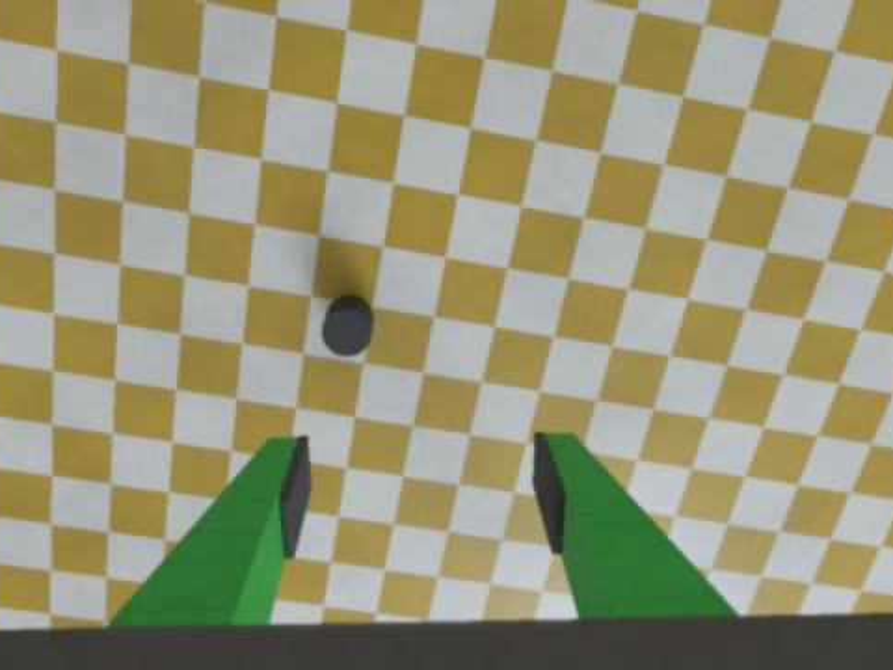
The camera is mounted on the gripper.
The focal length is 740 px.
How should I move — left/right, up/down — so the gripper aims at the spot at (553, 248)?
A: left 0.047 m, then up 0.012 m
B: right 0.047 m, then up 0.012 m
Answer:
B
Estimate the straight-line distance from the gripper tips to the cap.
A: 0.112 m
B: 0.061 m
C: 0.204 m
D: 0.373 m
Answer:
A
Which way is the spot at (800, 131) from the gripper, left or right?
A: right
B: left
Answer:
A
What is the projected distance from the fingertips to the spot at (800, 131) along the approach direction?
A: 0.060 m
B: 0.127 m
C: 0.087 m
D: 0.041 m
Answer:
B
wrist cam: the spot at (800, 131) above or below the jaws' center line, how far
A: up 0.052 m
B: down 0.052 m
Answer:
A
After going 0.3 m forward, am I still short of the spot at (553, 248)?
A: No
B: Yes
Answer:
A
